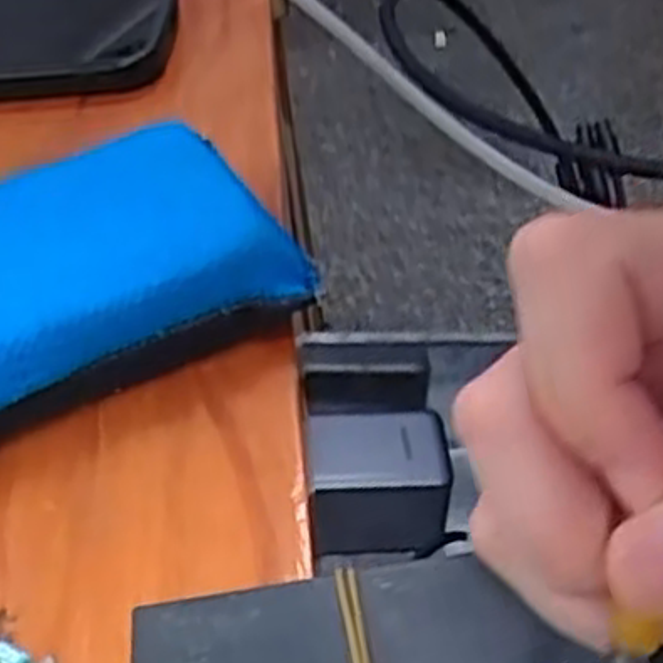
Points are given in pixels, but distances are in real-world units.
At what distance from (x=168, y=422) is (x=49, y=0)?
25.7 cm

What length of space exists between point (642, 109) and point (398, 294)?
562 millimetres

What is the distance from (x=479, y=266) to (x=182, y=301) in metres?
1.424

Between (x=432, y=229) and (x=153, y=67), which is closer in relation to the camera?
(x=153, y=67)

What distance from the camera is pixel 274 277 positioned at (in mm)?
300

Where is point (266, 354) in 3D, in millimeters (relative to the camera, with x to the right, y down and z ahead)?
(-17, 6, 305)

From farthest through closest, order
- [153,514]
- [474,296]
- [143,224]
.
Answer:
[474,296], [143,224], [153,514]

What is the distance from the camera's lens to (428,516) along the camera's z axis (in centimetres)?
54.8

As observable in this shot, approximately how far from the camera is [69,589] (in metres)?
0.251

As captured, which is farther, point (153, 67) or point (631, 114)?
point (631, 114)

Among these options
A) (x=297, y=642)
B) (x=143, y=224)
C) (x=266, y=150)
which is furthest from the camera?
(x=266, y=150)

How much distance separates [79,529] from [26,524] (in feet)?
0.046

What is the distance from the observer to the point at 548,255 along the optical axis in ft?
0.581

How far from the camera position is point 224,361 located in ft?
0.998

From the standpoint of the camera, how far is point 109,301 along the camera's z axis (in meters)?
0.282

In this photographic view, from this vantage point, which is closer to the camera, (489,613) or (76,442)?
(489,613)

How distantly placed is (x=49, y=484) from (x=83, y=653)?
5.0 cm

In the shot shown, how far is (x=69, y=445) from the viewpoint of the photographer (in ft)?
0.936

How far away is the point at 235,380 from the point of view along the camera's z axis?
30.0 cm

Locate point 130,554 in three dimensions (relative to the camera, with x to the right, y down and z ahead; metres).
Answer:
(-0.045, 0.050, 0.256)

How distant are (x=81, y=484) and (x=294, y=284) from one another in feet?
0.247

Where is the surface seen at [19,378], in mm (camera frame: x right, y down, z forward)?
(-75, 11, 278)

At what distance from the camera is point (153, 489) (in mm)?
270
